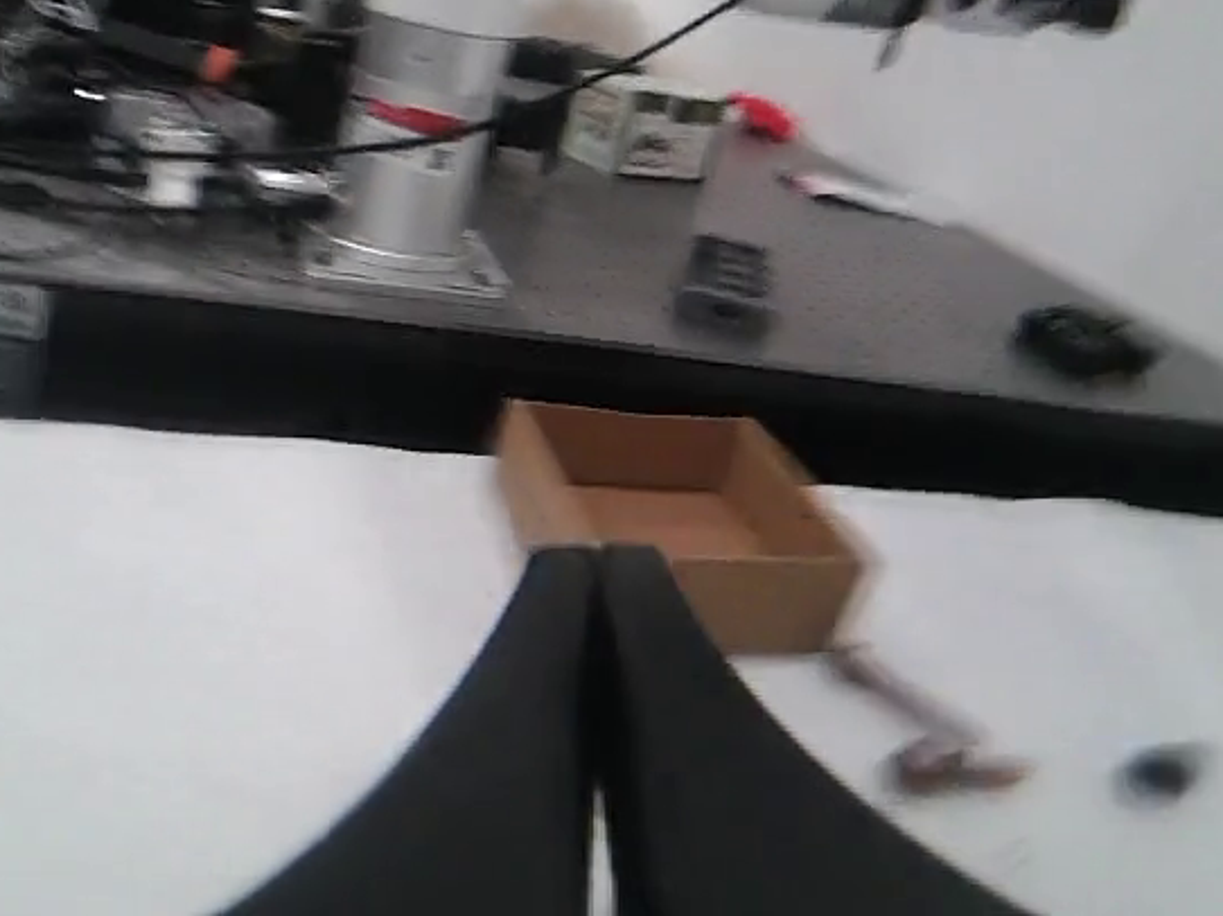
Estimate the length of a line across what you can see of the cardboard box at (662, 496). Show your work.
Physical size: about 19.8 cm
Edges: (506, 415), (854, 595)
Size in pixels = sqrt((854 - 506)^2 + (595 - 415)^2) = 392 px
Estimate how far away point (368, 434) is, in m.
0.651
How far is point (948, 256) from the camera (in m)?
1.164
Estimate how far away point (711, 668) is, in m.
0.089
